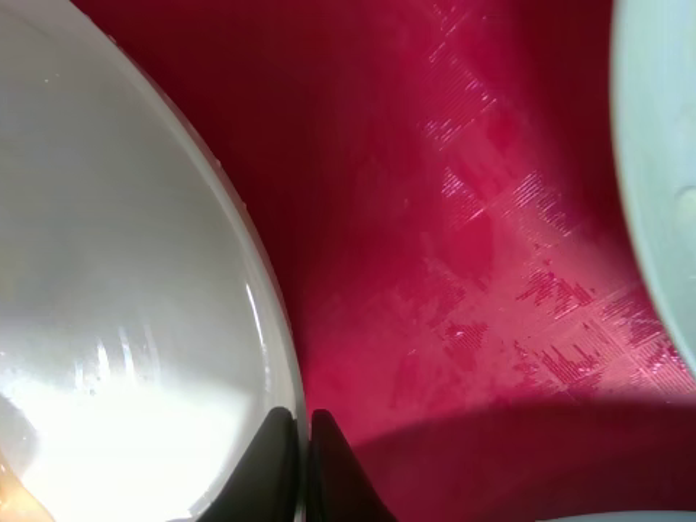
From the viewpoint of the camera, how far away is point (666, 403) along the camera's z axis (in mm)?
96

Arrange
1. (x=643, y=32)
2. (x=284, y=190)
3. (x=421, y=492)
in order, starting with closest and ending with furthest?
(x=643, y=32) < (x=284, y=190) < (x=421, y=492)

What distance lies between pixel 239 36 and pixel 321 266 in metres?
0.045

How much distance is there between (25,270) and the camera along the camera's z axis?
0.346 ft

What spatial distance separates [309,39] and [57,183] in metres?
0.063

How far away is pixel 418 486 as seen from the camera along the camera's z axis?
0.372 feet

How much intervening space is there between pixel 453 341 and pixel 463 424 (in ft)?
0.068

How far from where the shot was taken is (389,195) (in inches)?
3.48

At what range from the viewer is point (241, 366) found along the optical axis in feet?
0.348

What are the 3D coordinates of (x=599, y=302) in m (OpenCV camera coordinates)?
(0.045, 0.007, 0.090)

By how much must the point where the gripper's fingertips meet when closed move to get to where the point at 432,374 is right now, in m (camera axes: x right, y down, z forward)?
(0.028, -0.011, 0.007)

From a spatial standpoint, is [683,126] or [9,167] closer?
[683,126]

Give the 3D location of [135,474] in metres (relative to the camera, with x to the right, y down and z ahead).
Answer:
(-0.059, 0.059, 0.124)

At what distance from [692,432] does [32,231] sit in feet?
0.474

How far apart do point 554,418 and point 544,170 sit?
0.052 meters

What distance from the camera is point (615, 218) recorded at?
0.085m

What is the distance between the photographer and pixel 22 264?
10.5cm

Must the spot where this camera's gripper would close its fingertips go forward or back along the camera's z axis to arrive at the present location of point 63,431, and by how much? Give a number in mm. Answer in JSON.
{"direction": "forward", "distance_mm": 29}

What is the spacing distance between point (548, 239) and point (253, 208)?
55 mm

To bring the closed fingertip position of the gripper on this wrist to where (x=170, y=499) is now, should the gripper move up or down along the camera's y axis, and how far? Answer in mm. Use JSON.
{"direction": "down", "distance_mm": 32}

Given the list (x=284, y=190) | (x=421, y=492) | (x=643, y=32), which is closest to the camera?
(x=643, y=32)

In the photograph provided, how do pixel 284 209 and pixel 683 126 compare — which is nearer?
pixel 683 126

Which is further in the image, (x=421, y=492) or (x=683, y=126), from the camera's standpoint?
(x=421, y=492)

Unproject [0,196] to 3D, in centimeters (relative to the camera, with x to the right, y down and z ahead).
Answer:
(-8.0, -1.5, 10.0)

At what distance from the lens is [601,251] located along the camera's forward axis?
87 millimetres

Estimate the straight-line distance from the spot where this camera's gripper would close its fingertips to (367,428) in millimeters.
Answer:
21

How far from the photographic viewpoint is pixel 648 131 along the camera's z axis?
0.235 ft
